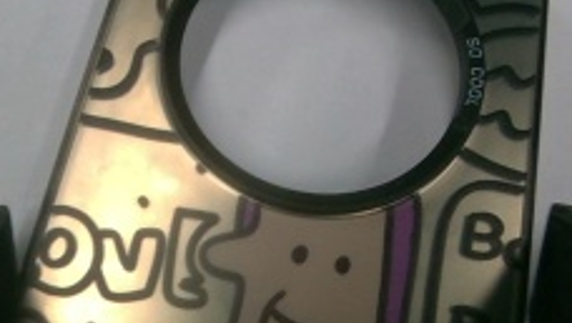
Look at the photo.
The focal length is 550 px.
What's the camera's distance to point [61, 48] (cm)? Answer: approx. 10.8 centimeters
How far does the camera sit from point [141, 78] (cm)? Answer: approx. 9.6 centimeters
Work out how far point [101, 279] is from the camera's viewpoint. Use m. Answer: approx. 0.084 meters
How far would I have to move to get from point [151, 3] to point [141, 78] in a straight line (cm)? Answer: approx. 1.5 centimeters
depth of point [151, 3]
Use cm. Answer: approx. 10.1 centimeters
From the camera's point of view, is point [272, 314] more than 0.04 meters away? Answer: yes
